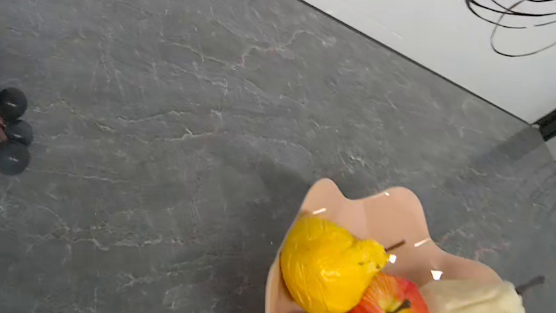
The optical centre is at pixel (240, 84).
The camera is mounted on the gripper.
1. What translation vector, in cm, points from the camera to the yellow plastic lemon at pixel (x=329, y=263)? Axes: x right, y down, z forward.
(5.2, 9.0, 25.8)
